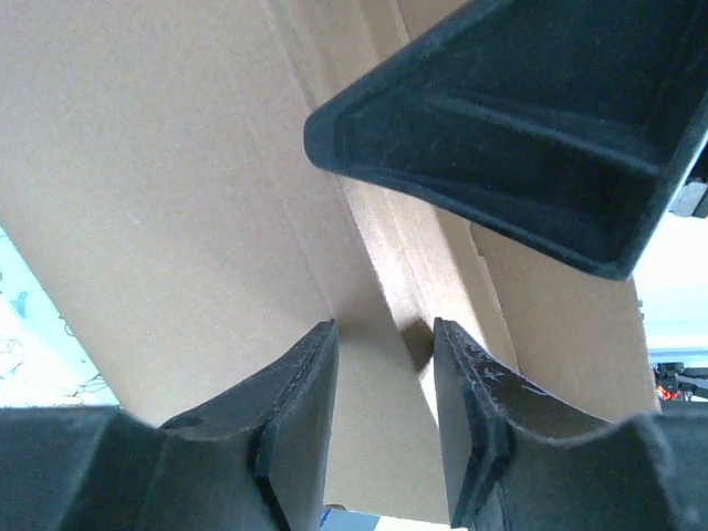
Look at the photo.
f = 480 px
### i need the depth for the spot at (347, 358)
14.8 centimeters.

### Compute the depth of the spot at (520, 485) in camera coordinates.
5.4 centimeters.

### How far off is the spot at (248, 389) from whoever took this picture?
8.9 centimeters.

### How much distance separates the camera from the spot at (1, 172)?
20.6 centimeters.

### Find the real distance, not the image one, between the spot at (520, 485) and the spot at (347, 358).
9.7 centimeters.

### nearer the camera? the spot at (13, 200) or the spot at (528, 176)
The spot at (528, 176).

### Using depth, how far is the spot at (239, 397) from the spot at (13, 200)?
18.3 centimeters.

### Estimate the distance from the camera to the spot at (239, 397).
8.5 centimeters.

